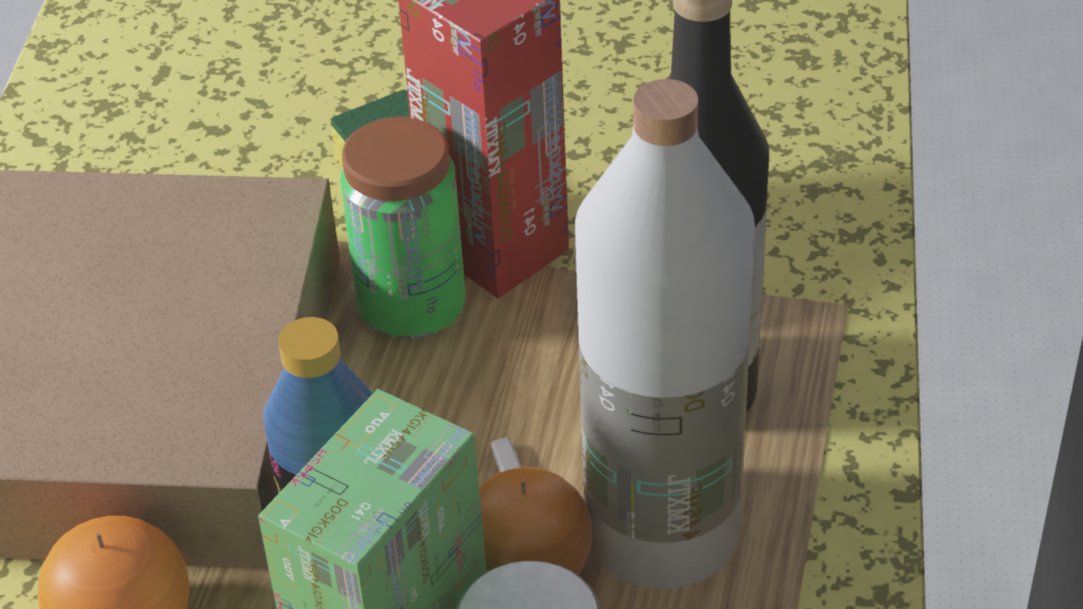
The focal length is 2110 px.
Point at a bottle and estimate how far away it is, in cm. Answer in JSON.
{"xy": [664, 348], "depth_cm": 103.5}
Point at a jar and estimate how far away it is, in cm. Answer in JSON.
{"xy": [403, 227], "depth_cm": 124.1}
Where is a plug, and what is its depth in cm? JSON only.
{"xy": [505, 454], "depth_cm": 123.1}
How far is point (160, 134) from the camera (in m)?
1.467
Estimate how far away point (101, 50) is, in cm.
153.7
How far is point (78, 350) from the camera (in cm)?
121.7
